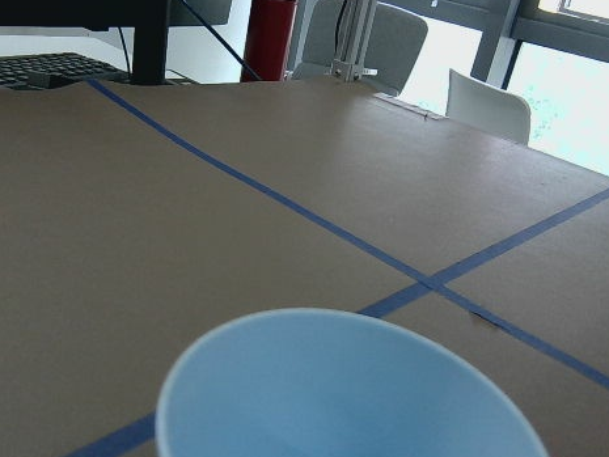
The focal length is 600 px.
Quick one: depth of the surface at (88, 403)?
=> 22.4 centimeters
Say the depth of the surface at (271, 87).
=> 73.9 centimeters
Would you say the surface at (36, 229) sits under 60 centimeters away from the camera? (yes/no)
=> Yes
Which is at less depth: the surface at (297, 94) or the surface at (201, 346)?
=> The surface at (201, 346)
Can you tell me whether the surface at (476, 427) or the surface at (575, 384) is closer to the camera?
=> The surface at (476, 427)
